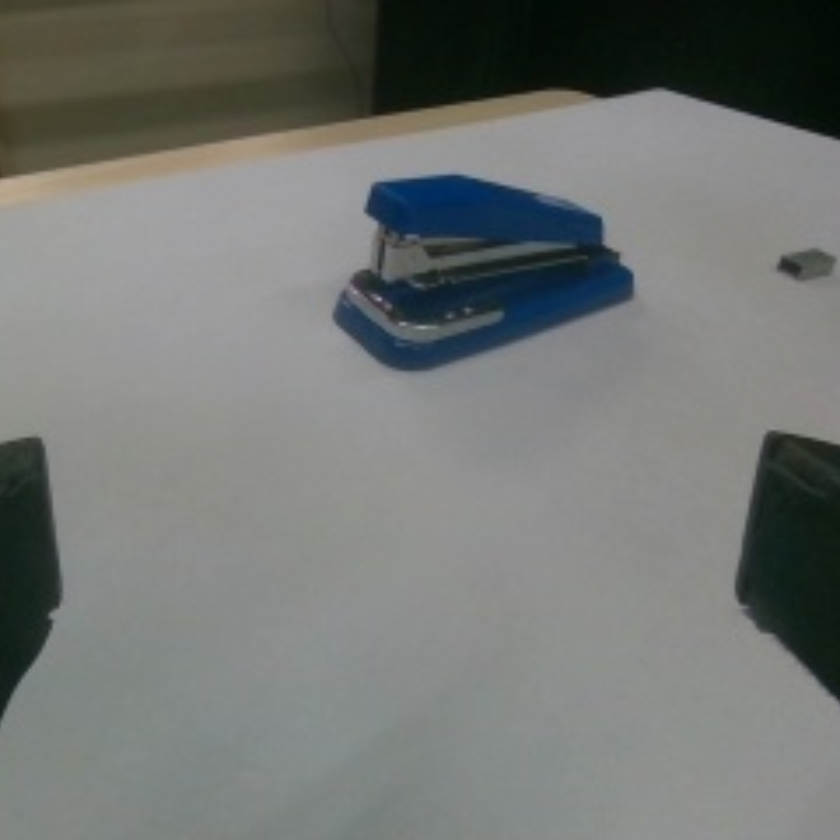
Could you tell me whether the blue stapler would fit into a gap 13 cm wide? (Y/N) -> Y
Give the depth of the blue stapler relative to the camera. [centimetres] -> 31 cm
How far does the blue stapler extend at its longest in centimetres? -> 11 cm
